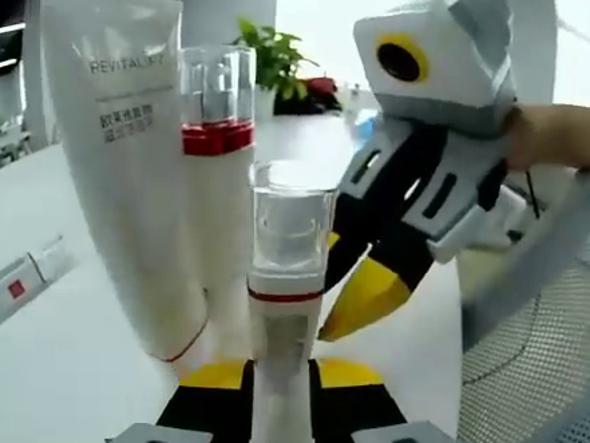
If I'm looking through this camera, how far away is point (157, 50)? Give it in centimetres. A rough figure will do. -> 8
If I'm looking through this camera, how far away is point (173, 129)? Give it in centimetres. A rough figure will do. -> 9
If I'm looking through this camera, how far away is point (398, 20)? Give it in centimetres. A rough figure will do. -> 9
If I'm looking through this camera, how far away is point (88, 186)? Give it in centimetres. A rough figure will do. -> 7
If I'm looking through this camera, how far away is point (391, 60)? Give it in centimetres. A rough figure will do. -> 12
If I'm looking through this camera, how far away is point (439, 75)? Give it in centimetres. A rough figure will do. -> 10
